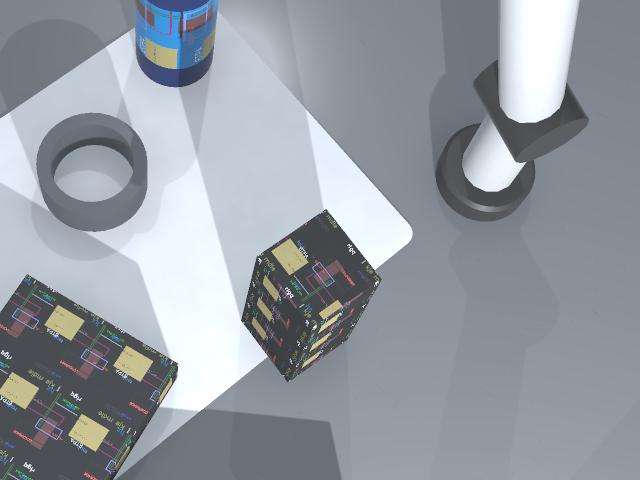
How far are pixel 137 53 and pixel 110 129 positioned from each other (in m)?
0.100

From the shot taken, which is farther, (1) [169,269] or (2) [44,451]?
(1) [169,269]

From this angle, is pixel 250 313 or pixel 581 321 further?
pixel 581 321

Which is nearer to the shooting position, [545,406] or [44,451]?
[44,451]

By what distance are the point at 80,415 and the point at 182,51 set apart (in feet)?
1.136

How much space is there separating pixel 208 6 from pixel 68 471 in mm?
418

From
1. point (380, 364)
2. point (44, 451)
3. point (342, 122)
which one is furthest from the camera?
point (342, 122)

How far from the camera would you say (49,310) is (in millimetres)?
1098

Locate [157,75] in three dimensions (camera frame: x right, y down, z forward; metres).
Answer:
(-0.157, -0.159, 1.225)

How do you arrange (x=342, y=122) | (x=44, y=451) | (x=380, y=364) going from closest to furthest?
(x=44, y=451)
(x=380, y=364)
(x=342, y=122)

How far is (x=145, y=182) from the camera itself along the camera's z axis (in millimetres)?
1172

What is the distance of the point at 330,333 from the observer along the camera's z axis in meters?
1.068

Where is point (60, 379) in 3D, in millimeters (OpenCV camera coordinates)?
(-221, 119, 1079)

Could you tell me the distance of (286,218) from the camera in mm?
1212

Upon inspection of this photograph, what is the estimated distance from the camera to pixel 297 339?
1.038 meters

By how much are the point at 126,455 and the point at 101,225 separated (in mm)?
214

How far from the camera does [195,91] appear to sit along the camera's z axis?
4.080 ft

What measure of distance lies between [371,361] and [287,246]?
22.2cm

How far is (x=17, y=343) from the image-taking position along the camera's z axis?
1.085 meters

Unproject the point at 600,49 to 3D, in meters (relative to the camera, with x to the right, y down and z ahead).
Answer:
(0.291, -0.198, 1.318)

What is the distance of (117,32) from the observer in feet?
4.121

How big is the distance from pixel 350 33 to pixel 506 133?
27.7 centimetres

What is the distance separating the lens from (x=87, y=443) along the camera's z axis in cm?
106.5
